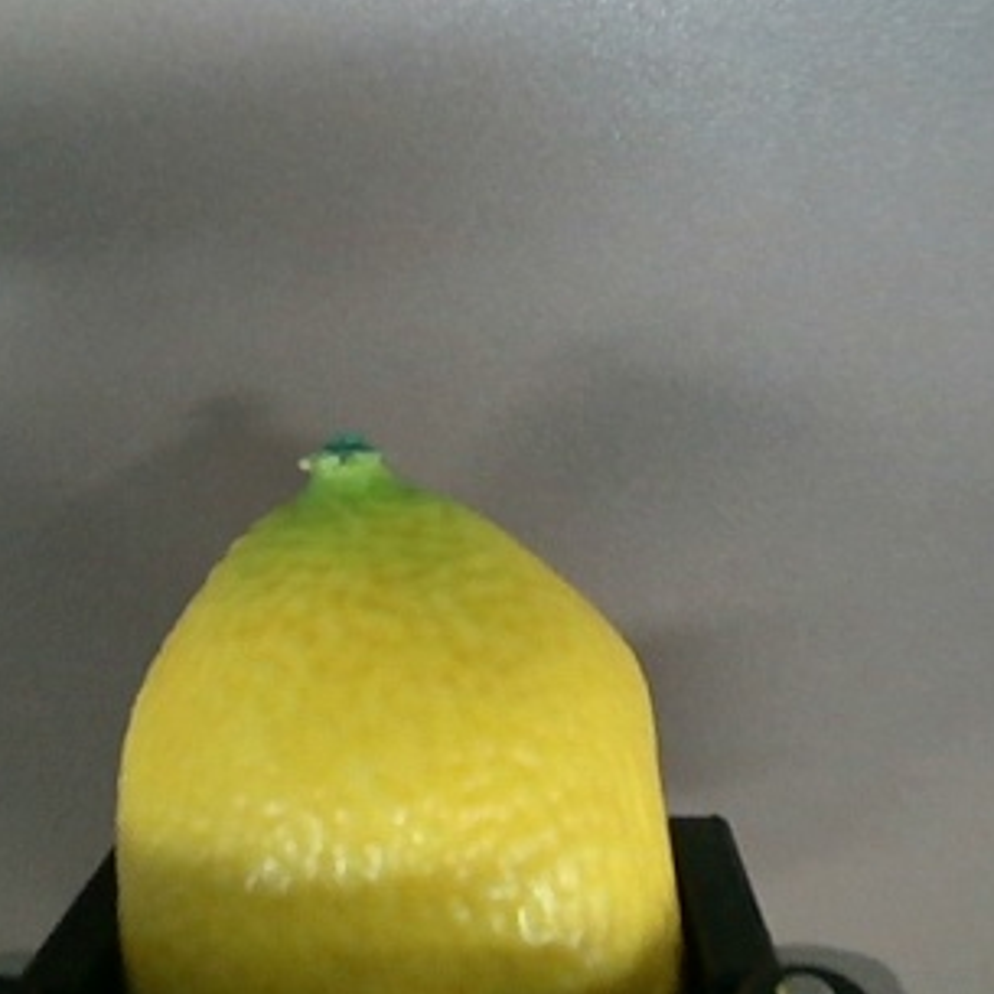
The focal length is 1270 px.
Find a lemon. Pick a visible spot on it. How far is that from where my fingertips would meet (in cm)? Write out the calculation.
Where the fingertips would meet: at (429, 865), depth ≈ 16.4 cm
Lemon: at (399, 904), depth ≈ 11.0 cm
Forward = object depth − fingertip depth = 11.0 − 16.4 = -5.4 cm
Right of the fingertips ≈ 0.1 cm
Down from the fingertips ≈ -1.6 cm
Total distance = √(forward² + right² + down²) = √((-5.4)² + 0.1² + (-1.6)²) = 5.6 cm
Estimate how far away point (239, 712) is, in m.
0.119
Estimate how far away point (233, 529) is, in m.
0.186
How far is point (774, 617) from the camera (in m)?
0.196
